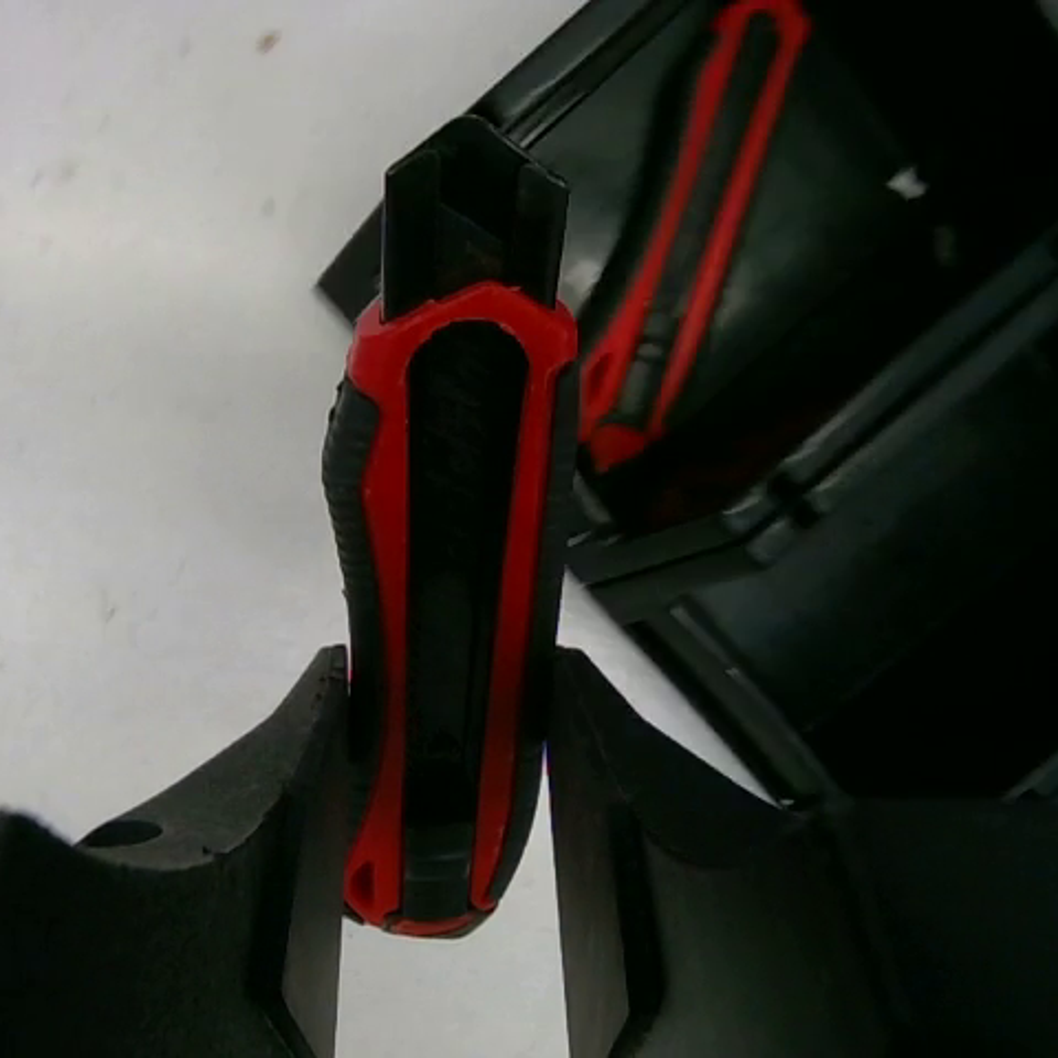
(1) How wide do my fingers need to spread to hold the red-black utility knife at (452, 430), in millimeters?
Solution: Roughly 33 millimeters.
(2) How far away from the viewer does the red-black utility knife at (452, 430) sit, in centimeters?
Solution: Roughly 11.9 centimeters.
